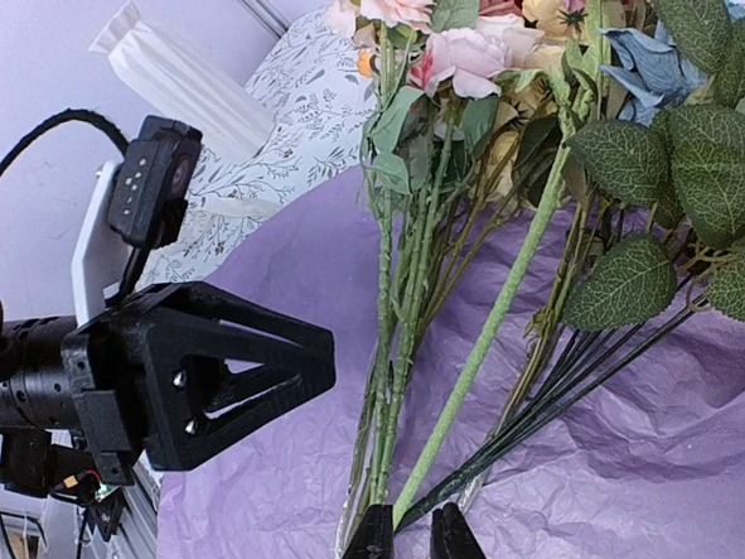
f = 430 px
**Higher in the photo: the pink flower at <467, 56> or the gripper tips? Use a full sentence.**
The pink flower at <467, 56> is higher in the photo.

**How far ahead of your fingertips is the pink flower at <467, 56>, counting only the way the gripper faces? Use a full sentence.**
Only counting the approach direction, the pink flower at <467, 56> is forward of the fingertip plane by 18 cm.

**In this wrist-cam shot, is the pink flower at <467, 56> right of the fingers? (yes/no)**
yes

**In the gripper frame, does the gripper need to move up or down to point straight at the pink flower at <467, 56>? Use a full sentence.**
In the tool frame, the vertical direction toward the pink flower at <467, 56> is up.

